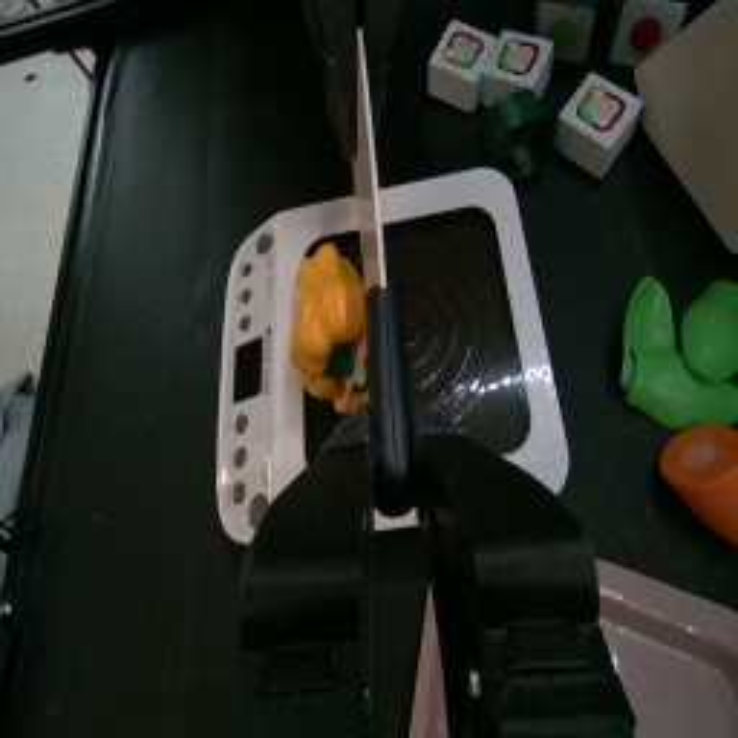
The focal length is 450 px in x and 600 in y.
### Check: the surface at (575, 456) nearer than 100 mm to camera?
no

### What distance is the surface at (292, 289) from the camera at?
approx. 262 mm

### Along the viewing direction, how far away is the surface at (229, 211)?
approx. 330 mm

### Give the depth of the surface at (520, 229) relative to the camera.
approx. 252 mm

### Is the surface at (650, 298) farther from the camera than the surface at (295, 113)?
no

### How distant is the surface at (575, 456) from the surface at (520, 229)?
approx. 97 mm

